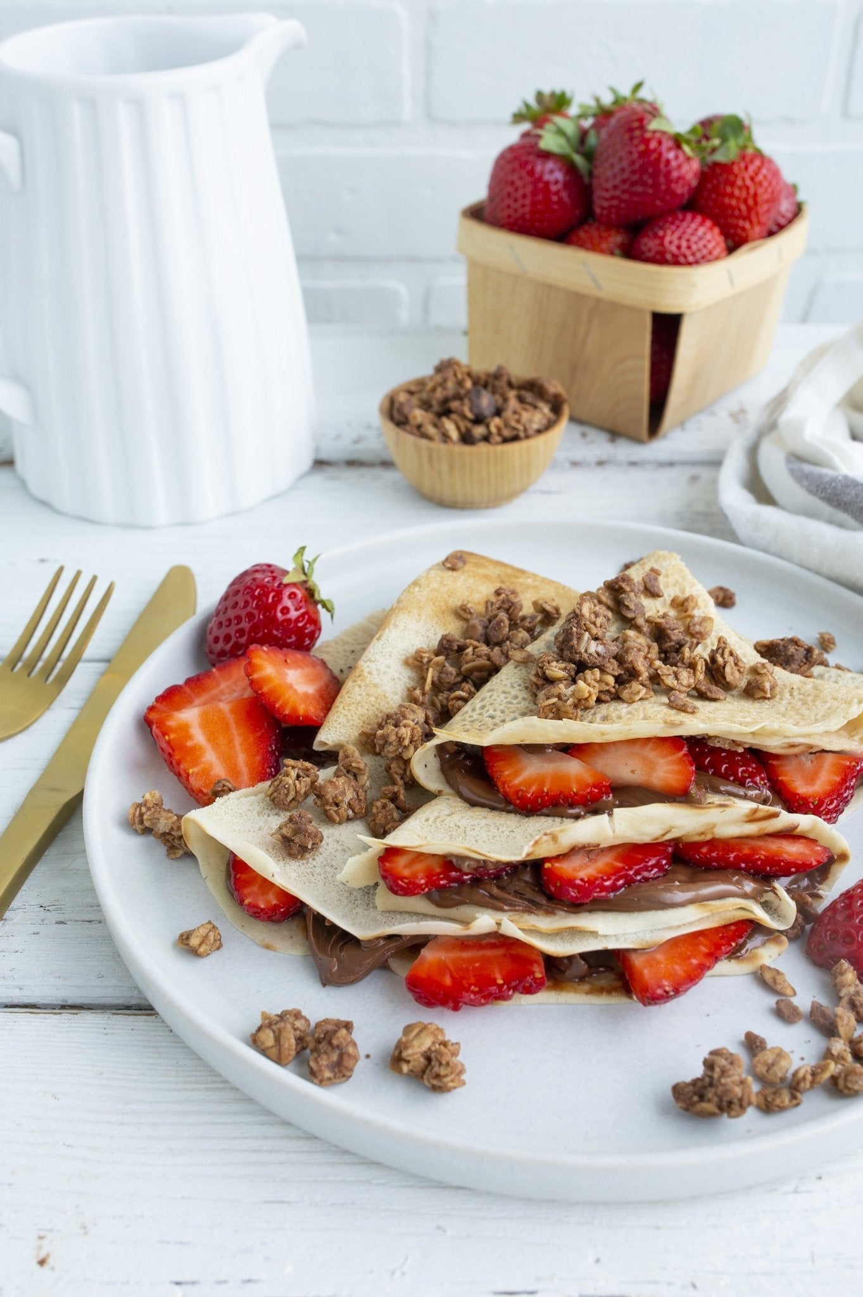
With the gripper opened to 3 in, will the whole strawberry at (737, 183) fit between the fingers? Yes
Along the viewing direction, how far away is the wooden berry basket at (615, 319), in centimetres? Somewhere near 66.5 cm.
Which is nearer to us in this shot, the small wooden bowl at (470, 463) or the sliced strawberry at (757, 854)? That's the sliced strawberry.
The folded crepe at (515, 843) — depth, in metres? Its depth is about 0.451 m.
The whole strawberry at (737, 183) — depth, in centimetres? Approximately 65.6 cm.
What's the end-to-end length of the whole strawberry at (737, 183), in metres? It measures roughly 0.049 m.
